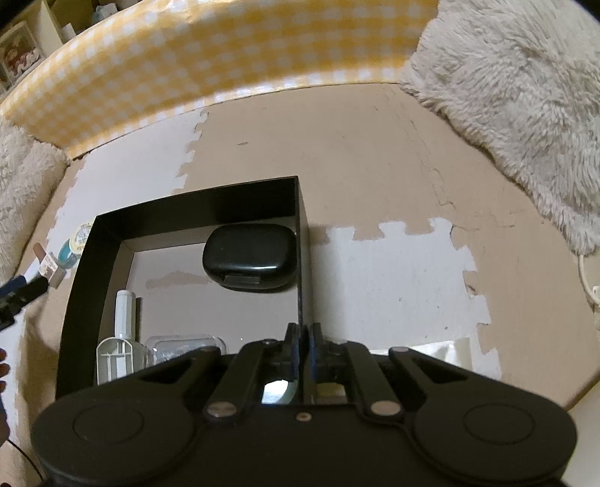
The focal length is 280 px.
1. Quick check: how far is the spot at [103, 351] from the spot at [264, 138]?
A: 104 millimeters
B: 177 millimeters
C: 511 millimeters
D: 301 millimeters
D
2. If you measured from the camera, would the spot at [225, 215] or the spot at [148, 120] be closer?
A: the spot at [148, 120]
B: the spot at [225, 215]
B
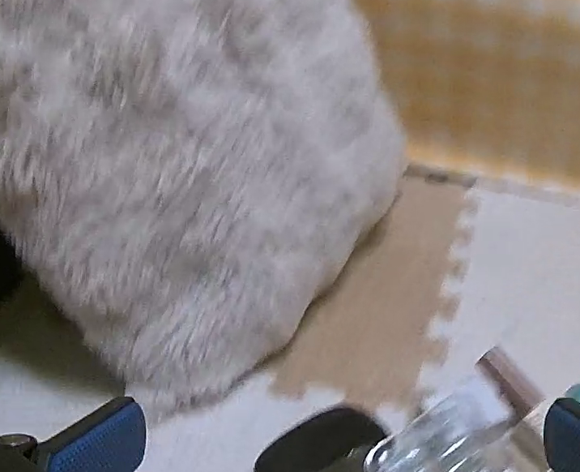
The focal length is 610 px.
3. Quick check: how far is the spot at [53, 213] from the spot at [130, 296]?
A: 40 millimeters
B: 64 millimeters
B
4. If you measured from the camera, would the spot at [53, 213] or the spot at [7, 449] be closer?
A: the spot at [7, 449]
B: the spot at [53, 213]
A
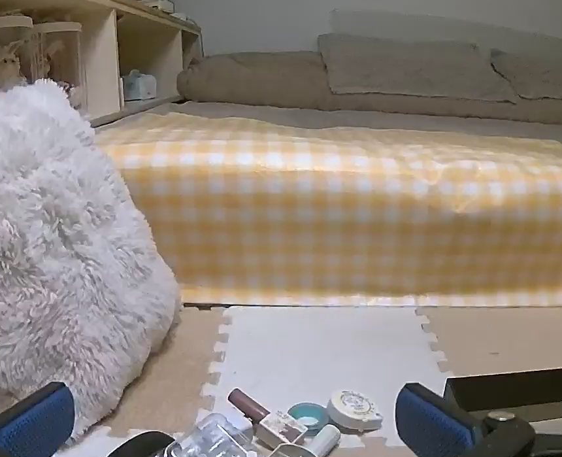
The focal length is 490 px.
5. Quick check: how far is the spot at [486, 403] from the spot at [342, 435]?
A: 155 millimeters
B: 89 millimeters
A
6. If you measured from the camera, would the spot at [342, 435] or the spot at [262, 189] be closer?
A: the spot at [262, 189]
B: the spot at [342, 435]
B
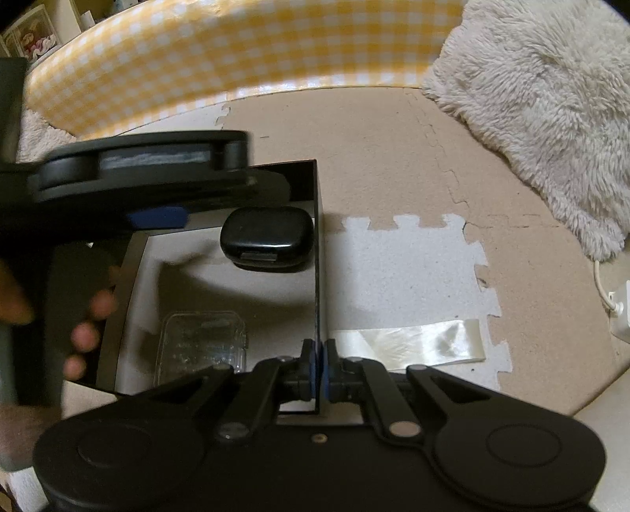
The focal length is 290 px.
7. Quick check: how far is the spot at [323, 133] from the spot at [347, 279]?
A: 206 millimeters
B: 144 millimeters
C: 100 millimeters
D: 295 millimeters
A
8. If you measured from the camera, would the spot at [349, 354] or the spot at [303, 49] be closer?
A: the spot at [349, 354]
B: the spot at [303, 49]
A
